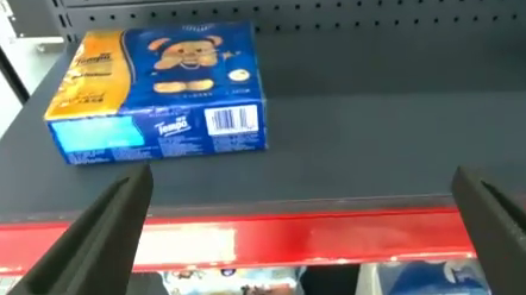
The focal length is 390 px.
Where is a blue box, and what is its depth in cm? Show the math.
Location: (158, 99)
Edges: (52, 100), (260, 84)
Span in the image = √((260 - 52)² + (100 - 84)²) = 209 px
True span ≈ 15.7 cm
Depth = focal length · true span / span in the image = 390 · 15.7 / 209 = 29.3 cm
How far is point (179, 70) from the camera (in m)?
0.309
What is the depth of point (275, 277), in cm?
59.0
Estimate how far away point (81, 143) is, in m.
0.293
